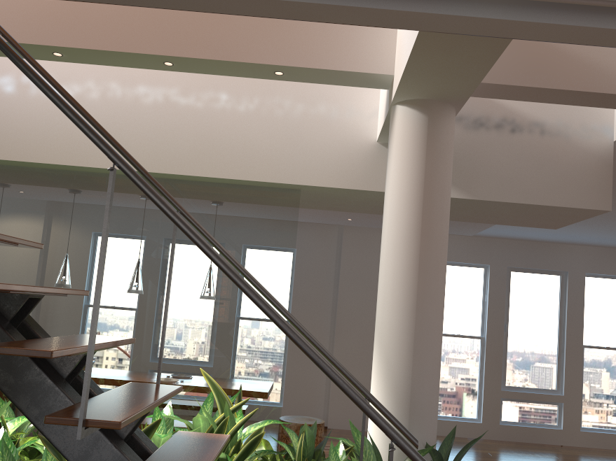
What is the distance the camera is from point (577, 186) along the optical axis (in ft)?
12.4

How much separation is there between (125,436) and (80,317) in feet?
6.91

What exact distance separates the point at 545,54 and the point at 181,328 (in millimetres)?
2578

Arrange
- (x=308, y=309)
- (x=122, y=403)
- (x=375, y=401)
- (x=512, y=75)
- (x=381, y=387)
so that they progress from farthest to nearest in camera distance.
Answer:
(x=308, y=309)
(x=512, y=75)
(x=381, y=387)
(x=375, y=401)
(x=122, y=403)

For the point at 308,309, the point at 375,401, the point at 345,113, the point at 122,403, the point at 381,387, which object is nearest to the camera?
the point at 122,403

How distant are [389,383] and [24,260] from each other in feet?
7.99

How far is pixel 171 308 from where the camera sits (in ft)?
12.7

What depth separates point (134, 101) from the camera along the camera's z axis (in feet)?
12.7

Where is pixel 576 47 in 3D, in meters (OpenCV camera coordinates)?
(1.35, -0.92, 3.11)

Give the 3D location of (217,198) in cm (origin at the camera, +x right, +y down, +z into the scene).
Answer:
(-57, -20, 394)

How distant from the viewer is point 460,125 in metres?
3.84

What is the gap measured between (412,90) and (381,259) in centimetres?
82

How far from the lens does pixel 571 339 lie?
8.33 meters

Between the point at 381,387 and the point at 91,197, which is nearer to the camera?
the point at 381,387

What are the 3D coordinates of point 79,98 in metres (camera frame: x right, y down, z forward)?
(-1.41, -0.81, 3.88)

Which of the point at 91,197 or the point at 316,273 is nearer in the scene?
the point at 91,197

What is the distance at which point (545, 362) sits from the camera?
8372mm

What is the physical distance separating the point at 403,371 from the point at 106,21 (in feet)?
7.37

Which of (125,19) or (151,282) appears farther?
(151,282)

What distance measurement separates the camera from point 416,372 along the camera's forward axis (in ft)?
9.35

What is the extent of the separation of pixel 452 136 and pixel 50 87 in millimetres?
1965

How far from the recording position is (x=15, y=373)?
1.88 meters

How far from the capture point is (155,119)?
3.86m
